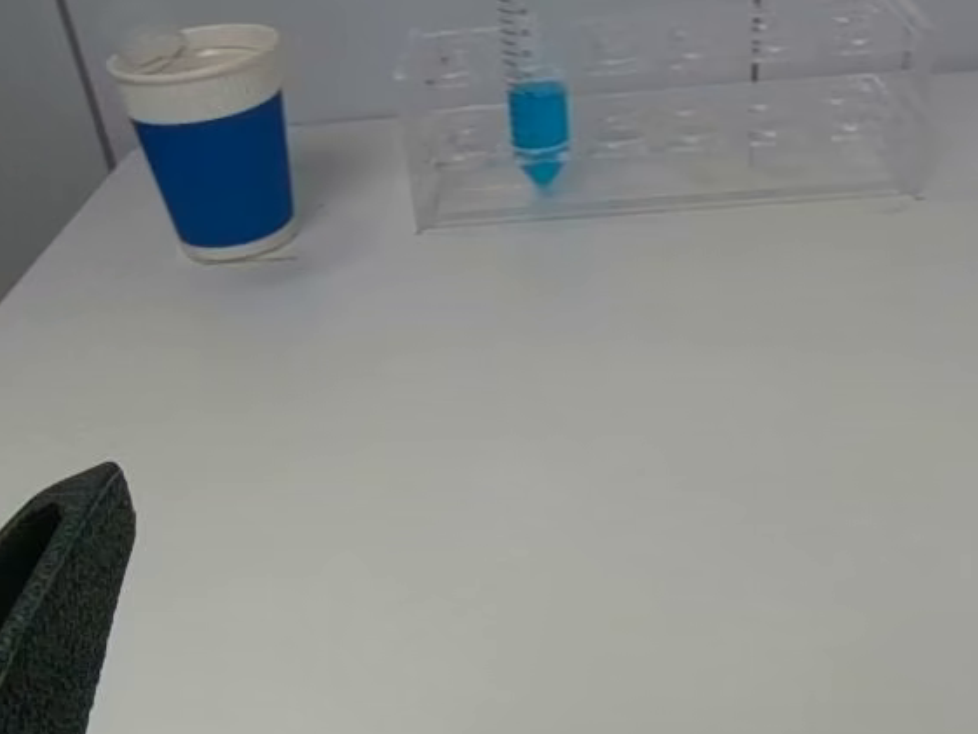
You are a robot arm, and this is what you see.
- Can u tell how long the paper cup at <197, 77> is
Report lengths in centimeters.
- 11.8 centimeters
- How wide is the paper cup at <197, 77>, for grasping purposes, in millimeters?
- 65 millimeters
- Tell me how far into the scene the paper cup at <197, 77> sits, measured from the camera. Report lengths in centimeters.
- 49.0 centimeters
